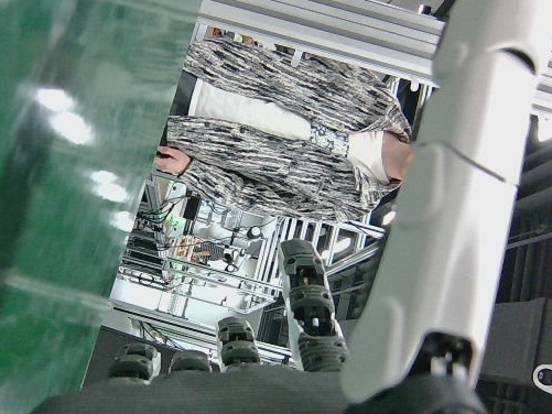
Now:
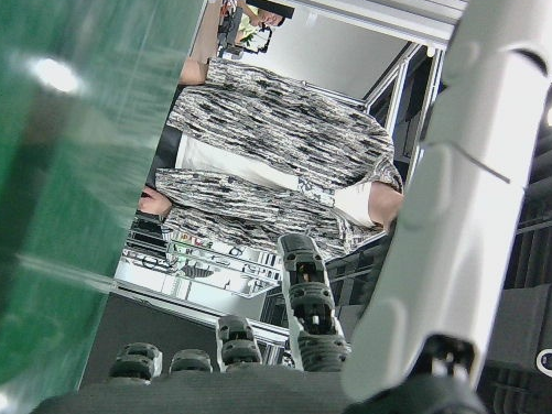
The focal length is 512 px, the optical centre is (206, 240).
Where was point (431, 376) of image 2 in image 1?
on the gripper
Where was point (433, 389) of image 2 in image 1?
on the gripper
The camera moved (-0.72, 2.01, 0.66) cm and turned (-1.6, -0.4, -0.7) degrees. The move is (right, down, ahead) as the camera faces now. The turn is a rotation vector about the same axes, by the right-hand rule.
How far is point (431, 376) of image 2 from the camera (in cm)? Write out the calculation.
Match in image 1: it moves with the camera, so can't triangulate
Depth ≈ 6.5 cm
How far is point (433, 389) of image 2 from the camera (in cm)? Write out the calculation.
Match in image 1: it moves with the camera, so can't triangulate
Depth ≈ 6.3 cm
